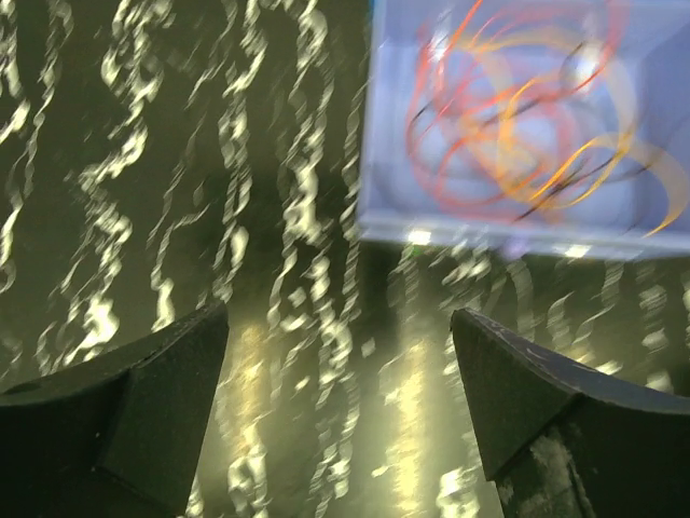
Operator: Could you check if the spot at (432, 59) is closer to the camera than 700 mm? (Y/N)
Robot: Y.
Operator: How far are the spot at (322, 278) and the spot at (361, 467) from each other (millimetres)?
Robot: About 151 mm.
Operator: what is distance of the spot at (520, 198) to the camera
Answer in millimetres.
Robot: About 335 mm.
